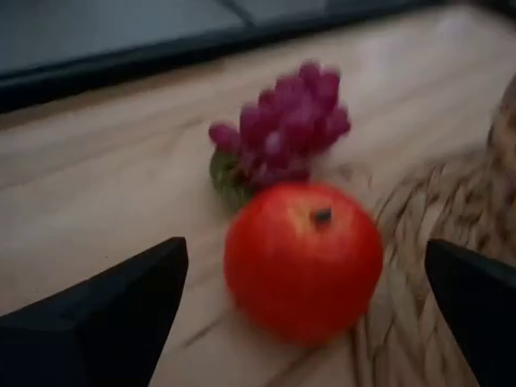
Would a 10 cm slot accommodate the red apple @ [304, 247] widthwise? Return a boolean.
true
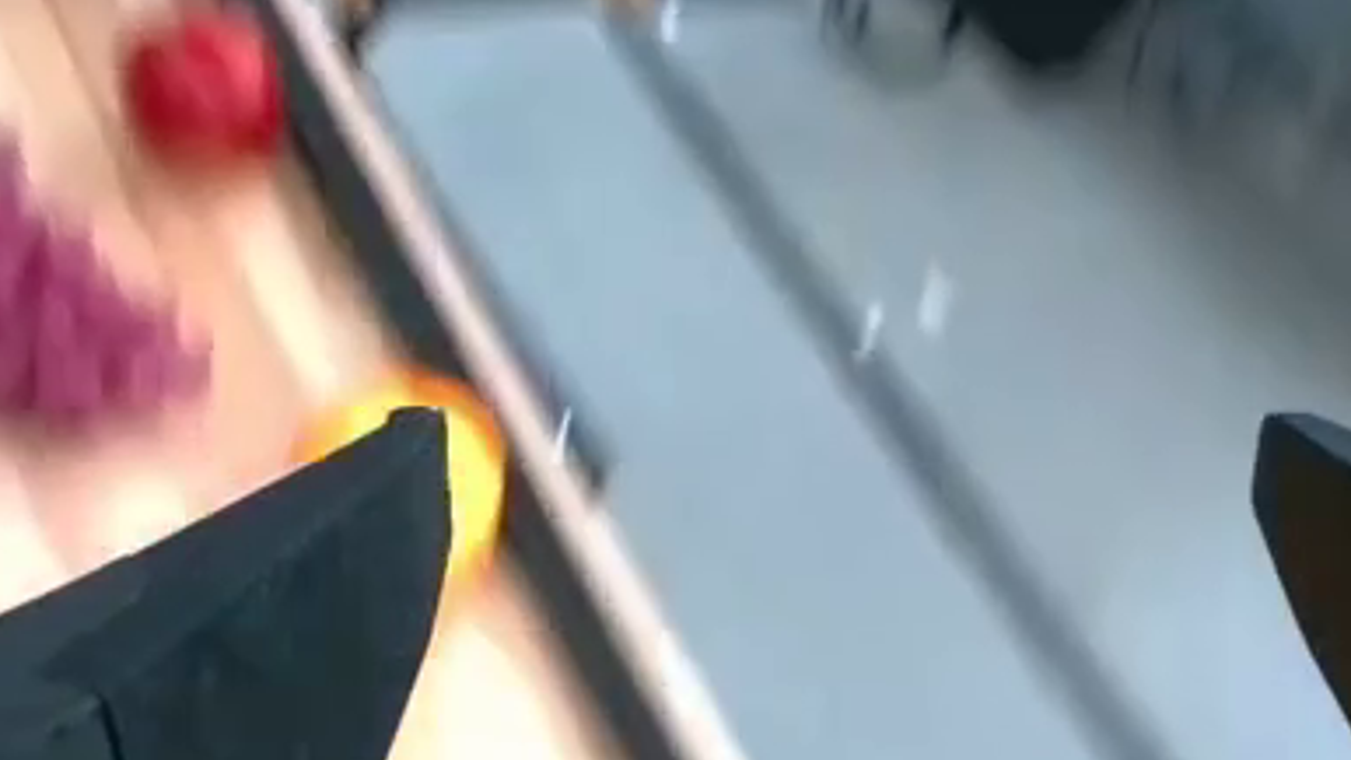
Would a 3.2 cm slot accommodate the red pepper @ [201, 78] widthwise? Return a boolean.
false
